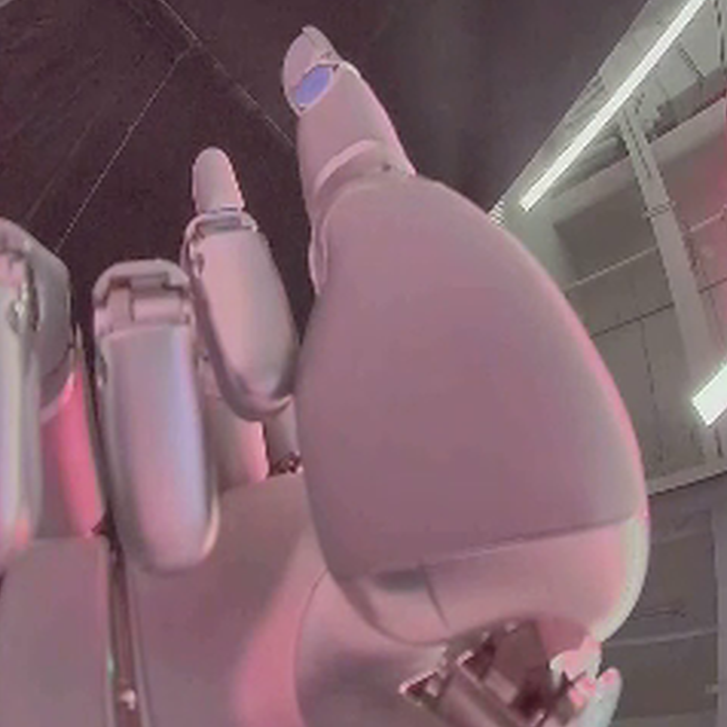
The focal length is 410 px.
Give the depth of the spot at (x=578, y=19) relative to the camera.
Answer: Maybe 99.8cm.
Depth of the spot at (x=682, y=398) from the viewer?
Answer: I'd estimate 224.6cm.
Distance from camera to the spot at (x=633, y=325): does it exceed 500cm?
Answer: no
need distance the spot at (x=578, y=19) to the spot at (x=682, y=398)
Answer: Looks like 213.2cm.
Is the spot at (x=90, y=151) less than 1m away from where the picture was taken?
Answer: yes
